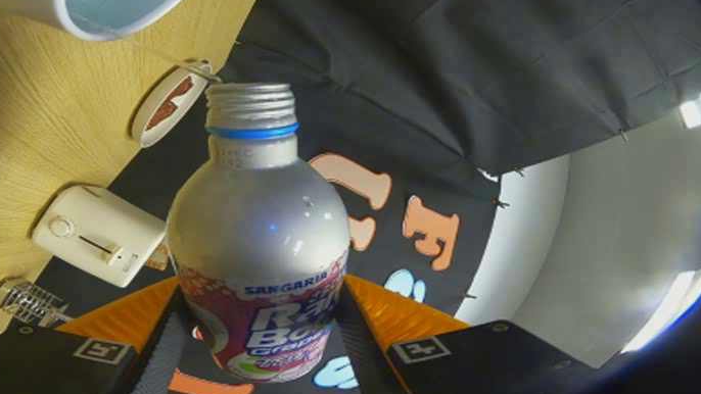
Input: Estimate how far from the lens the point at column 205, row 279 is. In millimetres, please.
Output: 94
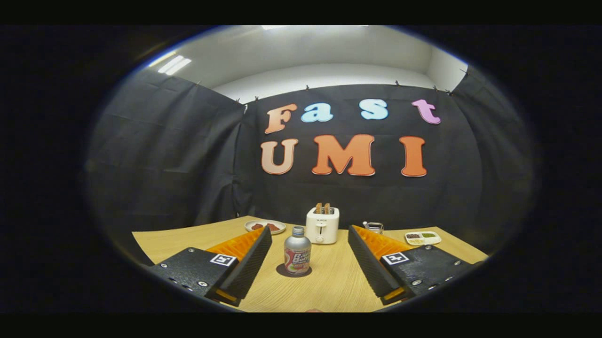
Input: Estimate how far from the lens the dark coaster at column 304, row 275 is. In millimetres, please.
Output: 341
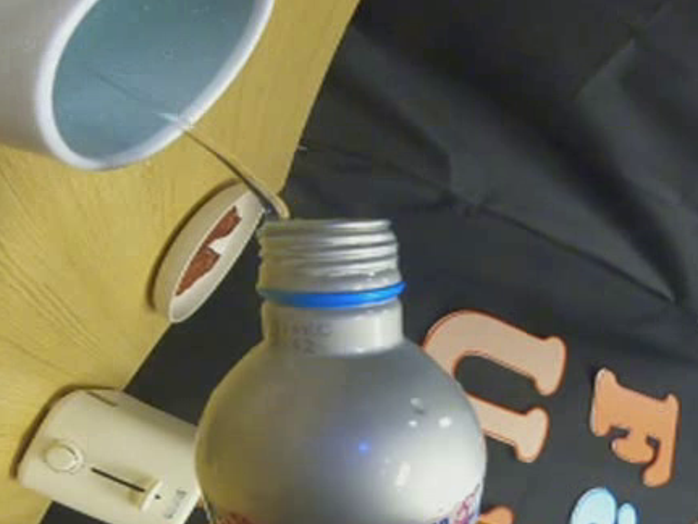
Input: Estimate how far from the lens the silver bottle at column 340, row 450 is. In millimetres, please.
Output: 87
